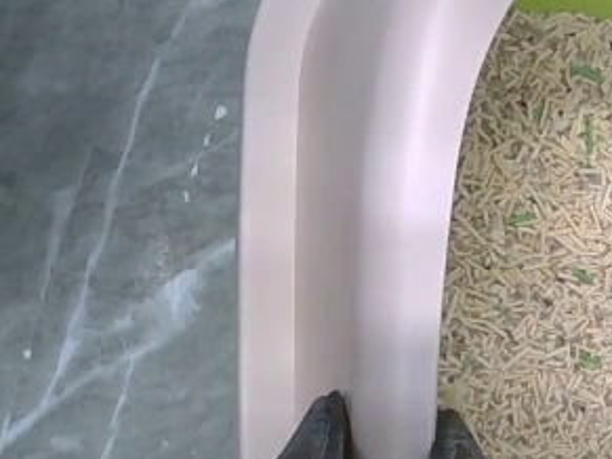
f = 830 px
Of the two, the point at (13,152) and the point at (287,203), the farther is the point at (13,152).
The distance separating the point at (289,148) and the point at (43,283) is roughly 107 millimetres.
Behind the point at (289,148), at a greater camera distance, sits the point at (43,283), by 67 millimetres.
The camera sees the point at (436,161) at a depth of 130 millimetres.
In this photo, of the point at (499,392) and the point at (263,68), the more distant one is the point at (499,392).
Straight-line distance, the point at (436,161) to the point at (287,203): 68 millimetres.
